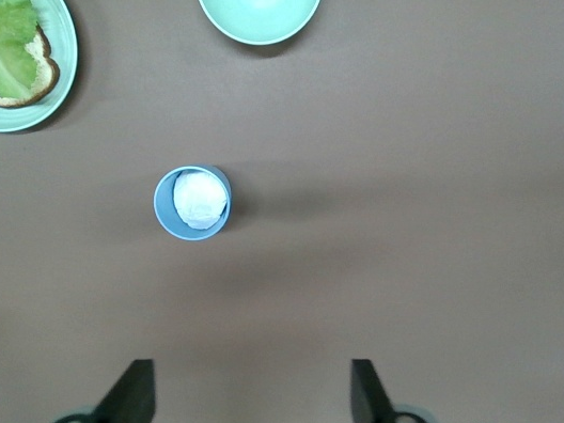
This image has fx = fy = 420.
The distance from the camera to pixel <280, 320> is 0.576 m.
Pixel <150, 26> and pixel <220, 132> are 0.146 m apart.
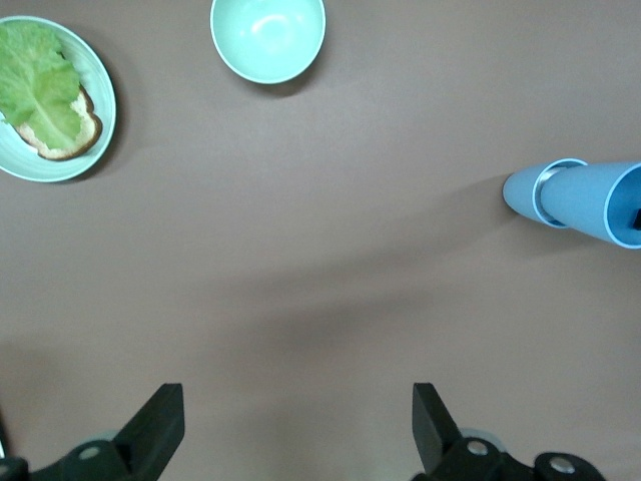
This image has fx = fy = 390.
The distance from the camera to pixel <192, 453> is 0.610 m.
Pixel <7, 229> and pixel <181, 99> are 0.311 m apart.
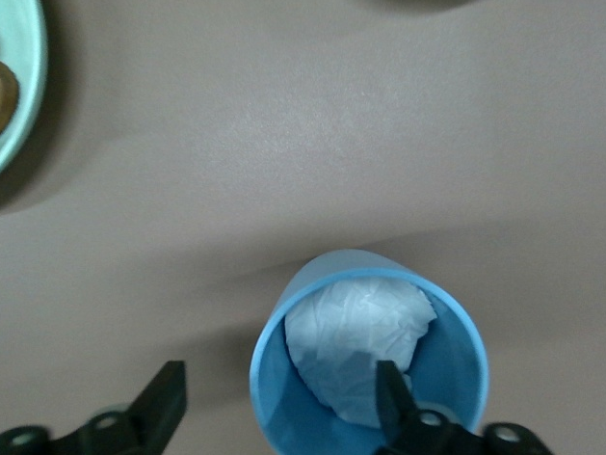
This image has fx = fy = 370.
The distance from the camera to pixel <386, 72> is 0.210 m.
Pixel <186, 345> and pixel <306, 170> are 0.130 m apart.
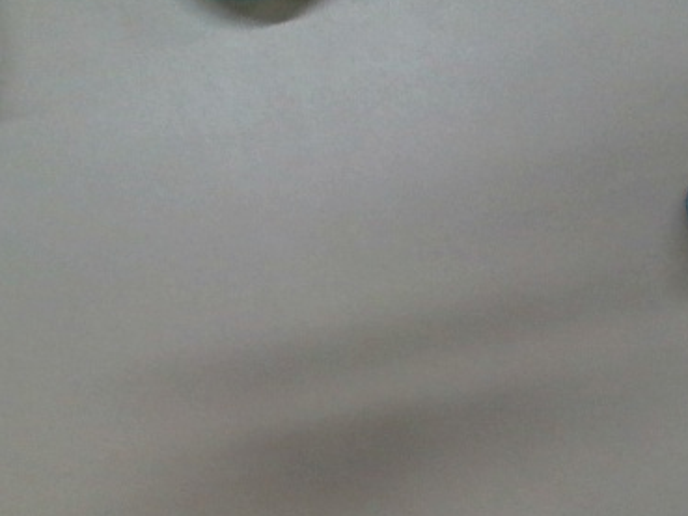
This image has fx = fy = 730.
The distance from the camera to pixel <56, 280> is 0.541 m.
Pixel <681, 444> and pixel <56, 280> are 0.496 m apart.
